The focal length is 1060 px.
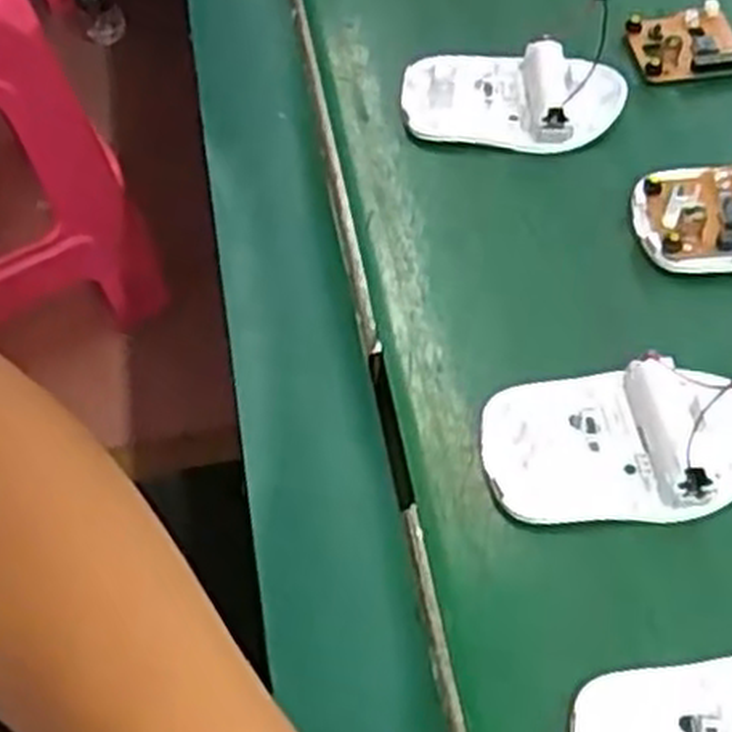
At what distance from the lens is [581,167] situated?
0.46 metres

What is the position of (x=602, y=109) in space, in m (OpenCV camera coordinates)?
(0.106, -0.115, 0.468)

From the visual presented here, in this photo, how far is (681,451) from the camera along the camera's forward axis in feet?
1.19

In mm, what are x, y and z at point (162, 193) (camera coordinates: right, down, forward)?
(-347, -298, 1782)

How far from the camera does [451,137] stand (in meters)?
0.47

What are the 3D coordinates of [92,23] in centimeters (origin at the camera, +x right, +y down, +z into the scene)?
(-43.9, -55.2, 164.7)

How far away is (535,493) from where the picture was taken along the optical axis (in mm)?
375

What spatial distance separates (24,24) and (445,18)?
588 mm

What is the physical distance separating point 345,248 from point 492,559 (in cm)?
14.5

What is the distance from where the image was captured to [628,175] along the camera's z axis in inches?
17.94

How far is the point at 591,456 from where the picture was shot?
0.38 meters

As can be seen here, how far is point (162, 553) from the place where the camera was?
0.33m

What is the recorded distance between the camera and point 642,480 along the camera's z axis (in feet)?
1.23

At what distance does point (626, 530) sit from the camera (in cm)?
36.8
